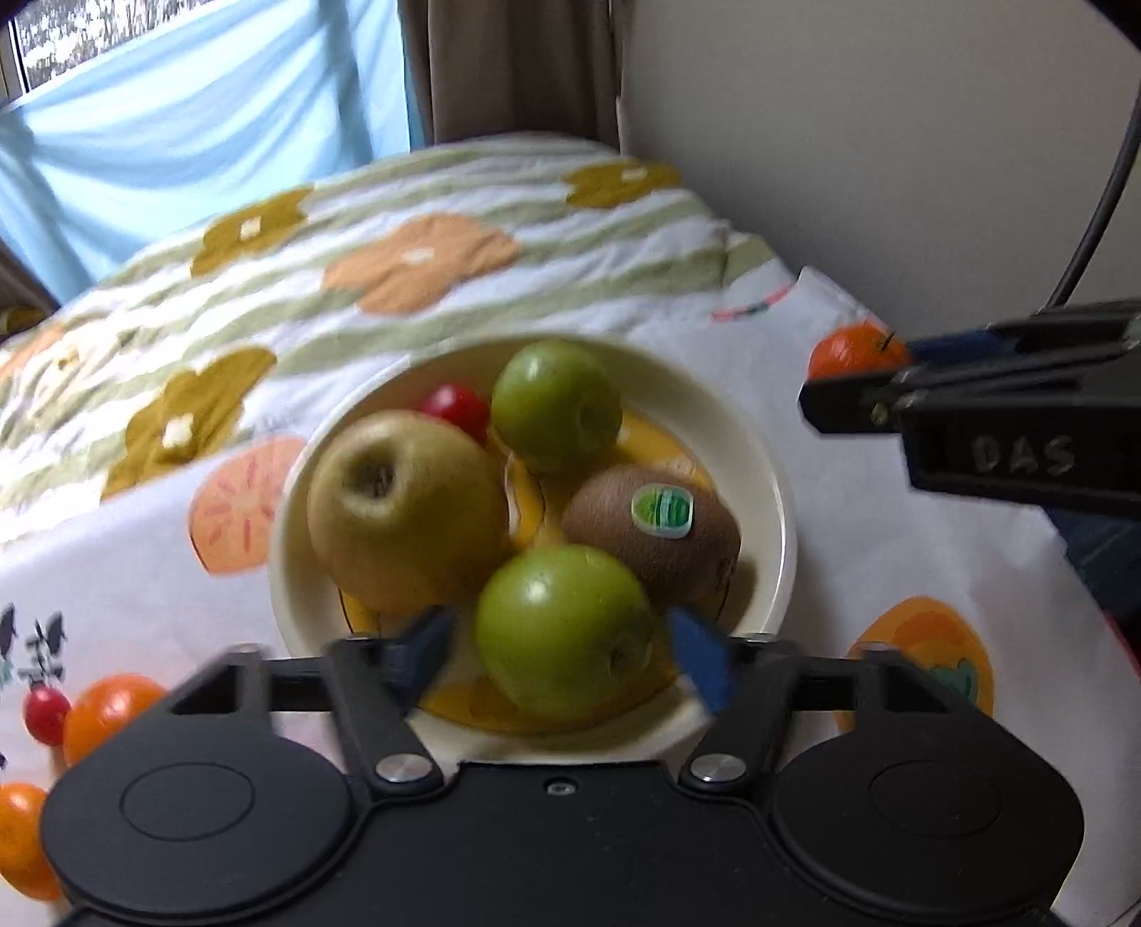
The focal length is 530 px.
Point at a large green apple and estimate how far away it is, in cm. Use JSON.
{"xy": [564, 622], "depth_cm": 12.7}
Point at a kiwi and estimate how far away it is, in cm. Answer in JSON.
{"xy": [687, 567], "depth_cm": 16.8}
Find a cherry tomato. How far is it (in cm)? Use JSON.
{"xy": [453, 403], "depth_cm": 22.9}
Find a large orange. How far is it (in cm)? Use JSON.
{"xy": [136, 697], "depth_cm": 13.8}
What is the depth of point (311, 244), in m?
0.754
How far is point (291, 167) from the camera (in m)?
1.080
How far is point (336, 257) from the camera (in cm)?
71.9
